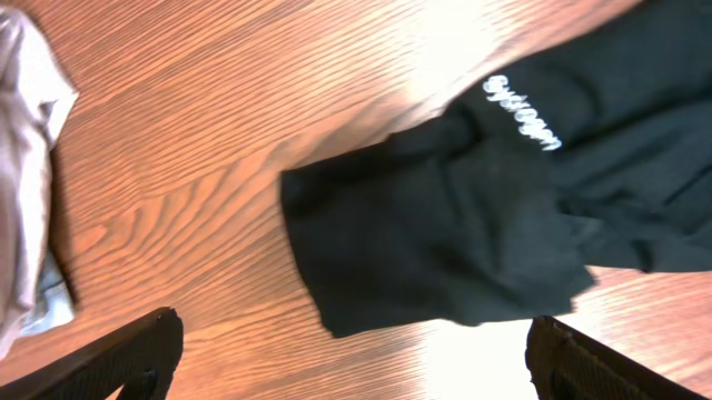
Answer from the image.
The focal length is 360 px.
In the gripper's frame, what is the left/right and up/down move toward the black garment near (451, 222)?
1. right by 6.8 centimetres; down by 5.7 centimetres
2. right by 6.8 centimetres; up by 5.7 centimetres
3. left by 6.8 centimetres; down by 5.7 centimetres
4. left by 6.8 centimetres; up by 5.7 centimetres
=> 1
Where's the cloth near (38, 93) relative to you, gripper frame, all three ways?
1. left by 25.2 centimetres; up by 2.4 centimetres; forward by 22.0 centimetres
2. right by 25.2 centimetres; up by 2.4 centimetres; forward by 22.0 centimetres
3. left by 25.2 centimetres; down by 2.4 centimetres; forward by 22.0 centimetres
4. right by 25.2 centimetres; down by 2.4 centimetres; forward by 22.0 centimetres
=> 1
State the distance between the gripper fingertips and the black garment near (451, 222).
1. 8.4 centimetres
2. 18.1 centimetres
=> 2
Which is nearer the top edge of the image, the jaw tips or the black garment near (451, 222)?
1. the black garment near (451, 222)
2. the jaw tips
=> 1
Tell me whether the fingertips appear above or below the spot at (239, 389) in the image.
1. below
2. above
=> 2
